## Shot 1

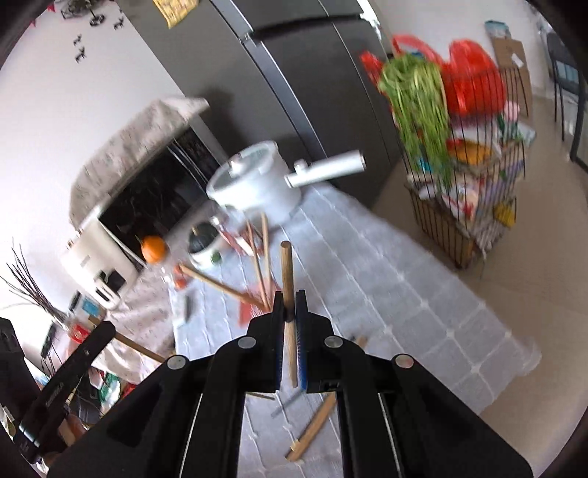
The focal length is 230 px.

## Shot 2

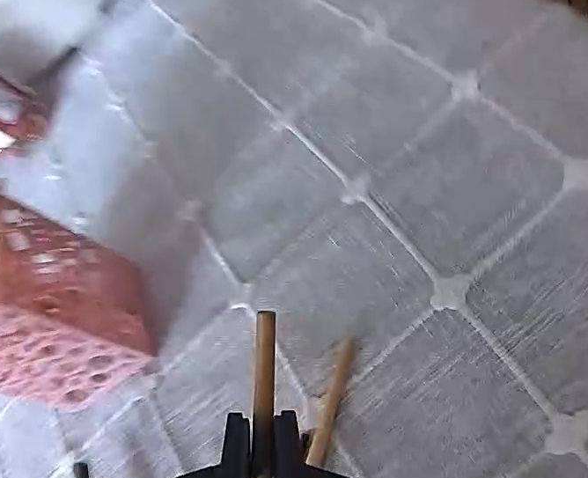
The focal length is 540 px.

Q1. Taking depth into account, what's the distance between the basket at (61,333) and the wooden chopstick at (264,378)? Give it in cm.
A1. Approx. 13.1cm

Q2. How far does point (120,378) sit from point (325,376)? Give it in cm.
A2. Approx. 12.0cm

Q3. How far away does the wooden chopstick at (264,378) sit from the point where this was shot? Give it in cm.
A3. Approx. 13.9cm

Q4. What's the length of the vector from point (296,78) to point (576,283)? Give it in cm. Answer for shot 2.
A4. Approx. 18.9cm

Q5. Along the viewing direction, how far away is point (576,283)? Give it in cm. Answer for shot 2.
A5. Approx. 17.9cm

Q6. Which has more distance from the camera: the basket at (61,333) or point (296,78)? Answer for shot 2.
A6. Point (296,78)

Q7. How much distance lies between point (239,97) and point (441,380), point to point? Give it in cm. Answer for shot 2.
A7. Approx. 20.3cm

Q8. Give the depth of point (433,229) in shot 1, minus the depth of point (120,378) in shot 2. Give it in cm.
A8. 35.0cm

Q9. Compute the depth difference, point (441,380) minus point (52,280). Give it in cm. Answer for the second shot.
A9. Approx. -4.1cm

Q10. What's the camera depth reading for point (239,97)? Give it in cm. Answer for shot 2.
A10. Approx. 31.6cm

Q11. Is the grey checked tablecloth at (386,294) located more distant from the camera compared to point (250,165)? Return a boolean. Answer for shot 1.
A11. False

